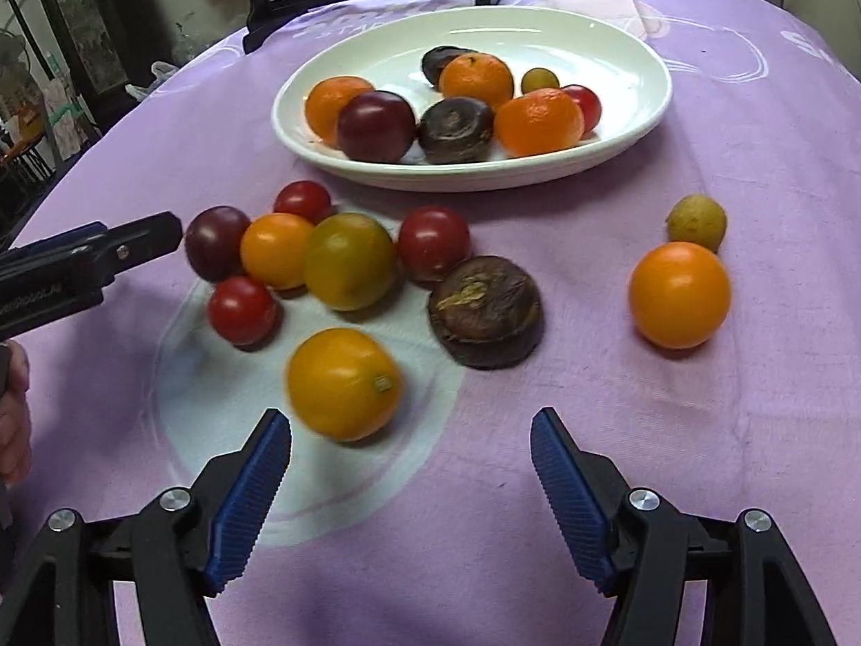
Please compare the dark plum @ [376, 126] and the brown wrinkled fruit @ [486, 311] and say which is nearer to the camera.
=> The brown wrinkled fruit is in front.
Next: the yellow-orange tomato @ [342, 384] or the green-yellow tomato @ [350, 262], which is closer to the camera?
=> The yellow-orange tomato is nearer the lens.
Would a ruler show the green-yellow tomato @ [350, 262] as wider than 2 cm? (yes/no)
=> Yes.
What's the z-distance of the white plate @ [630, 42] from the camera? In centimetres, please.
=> Estimated at 22.8 cm.
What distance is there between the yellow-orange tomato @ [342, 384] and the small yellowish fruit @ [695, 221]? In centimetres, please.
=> 15.0 cm
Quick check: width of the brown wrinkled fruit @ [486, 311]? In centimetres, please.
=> 4.0 cm wide.
